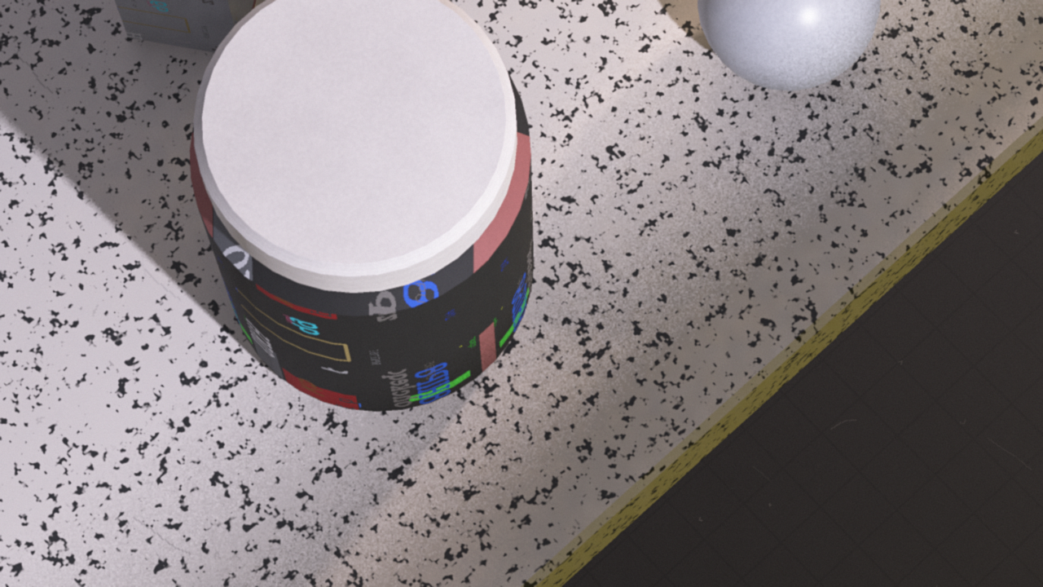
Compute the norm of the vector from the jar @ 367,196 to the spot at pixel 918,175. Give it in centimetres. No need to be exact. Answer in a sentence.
The jar @ 367,196 and the spot at pixel 918,175 sit about 17 centimeters from each other.
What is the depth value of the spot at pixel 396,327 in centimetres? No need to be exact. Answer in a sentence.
From the lens, the spot at pixel 396,327 is about 64 centimeters away.
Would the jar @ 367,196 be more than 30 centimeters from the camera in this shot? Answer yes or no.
yes
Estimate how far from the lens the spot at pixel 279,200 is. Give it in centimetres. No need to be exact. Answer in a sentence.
The z-distance from the camera to the spot at pixel 279,200 is 62 centimeters.
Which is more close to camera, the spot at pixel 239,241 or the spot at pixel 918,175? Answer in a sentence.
From the camera's viewpoint, the closer of the spot at pixel 239,241 and the spot at pixel 918,175 is the spot at pixel 239,241.
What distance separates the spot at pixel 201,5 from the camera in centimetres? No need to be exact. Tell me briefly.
The depth of the spot at pixel 201,5 is 71 centimeters.
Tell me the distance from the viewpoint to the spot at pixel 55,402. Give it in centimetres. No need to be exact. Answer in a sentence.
From the lens, the spot at pixel 55,402 is about 71 centimeters away.
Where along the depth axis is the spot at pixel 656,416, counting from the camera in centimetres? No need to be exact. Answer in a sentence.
In camera coordinates, the spot at pixel 656,416 has a depth of 71 centimeters.
